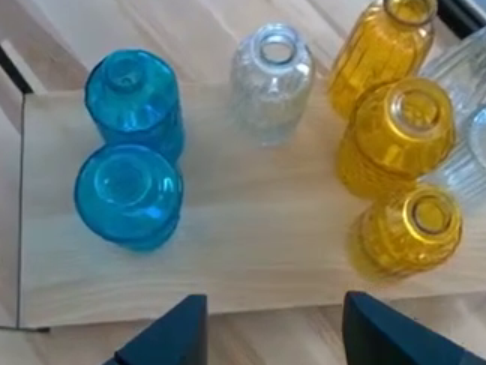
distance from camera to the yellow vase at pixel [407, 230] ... 12 inches
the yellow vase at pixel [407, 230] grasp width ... 2 inches
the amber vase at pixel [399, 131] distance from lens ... 12 inches
